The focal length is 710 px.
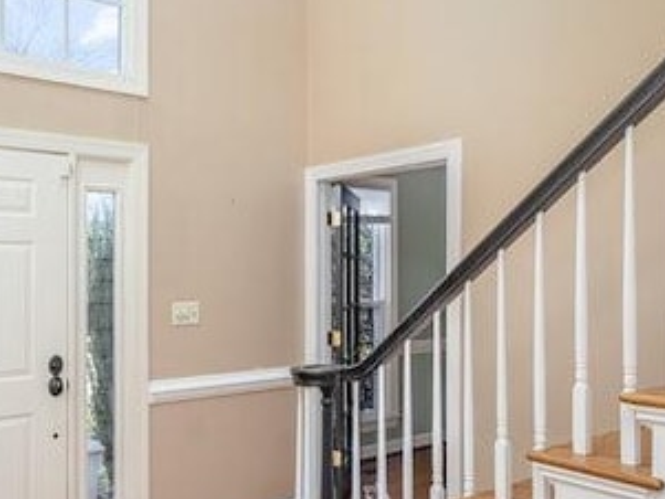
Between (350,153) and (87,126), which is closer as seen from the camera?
(87,126)

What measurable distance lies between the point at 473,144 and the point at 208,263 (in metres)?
1.41

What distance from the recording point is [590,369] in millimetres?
2991

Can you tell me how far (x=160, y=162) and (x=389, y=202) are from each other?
93.0 inches

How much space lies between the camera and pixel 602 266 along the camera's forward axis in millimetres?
3006

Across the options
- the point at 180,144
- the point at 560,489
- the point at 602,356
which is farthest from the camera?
the point at 180,144

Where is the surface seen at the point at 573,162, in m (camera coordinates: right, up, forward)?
(0.61, 0.23, 2.03)

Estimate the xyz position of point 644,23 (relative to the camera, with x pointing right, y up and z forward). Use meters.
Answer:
(1.12, 0.84, 2.95)

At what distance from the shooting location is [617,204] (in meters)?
3.01

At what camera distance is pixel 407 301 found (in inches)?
224

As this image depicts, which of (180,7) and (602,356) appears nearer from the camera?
(602,356)

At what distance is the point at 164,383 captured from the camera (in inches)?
137

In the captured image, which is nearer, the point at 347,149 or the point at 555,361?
the point at 555,361

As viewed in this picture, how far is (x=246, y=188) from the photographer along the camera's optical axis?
3.88 metres

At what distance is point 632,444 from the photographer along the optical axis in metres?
1.92

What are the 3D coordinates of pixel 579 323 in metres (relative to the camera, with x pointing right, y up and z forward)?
(0.63, -0.20, 2.02)

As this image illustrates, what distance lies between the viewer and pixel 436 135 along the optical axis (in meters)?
3.54

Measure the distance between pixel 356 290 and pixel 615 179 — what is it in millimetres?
1608

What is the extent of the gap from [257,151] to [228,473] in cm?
178

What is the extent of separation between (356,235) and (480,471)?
5.01 ft

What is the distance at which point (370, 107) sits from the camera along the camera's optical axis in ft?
12.6

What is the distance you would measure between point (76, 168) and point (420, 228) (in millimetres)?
3267

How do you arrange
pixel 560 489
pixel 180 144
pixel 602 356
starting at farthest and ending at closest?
pixel 180 144 → pixel 602 356 → pixel 560 489
